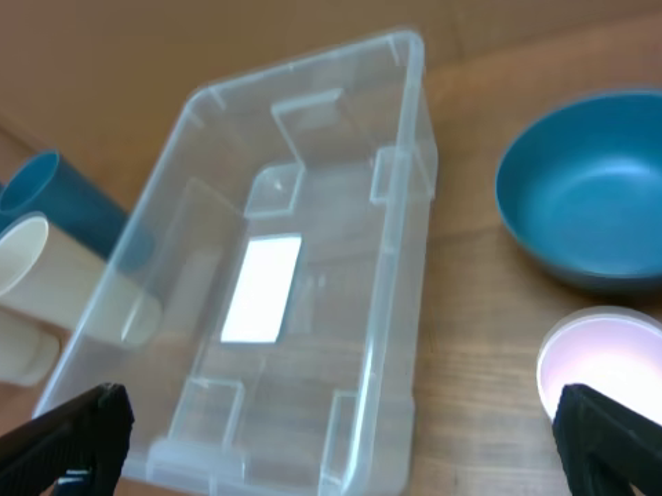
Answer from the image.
If the container at [275, 407] stays put, which way does the blue bowl at [633, 192] go to reach it, right or left?
Left
Vertically in the image, from the blue bowl at [633, 192] to the container at [275, 407]: up or down?
Down
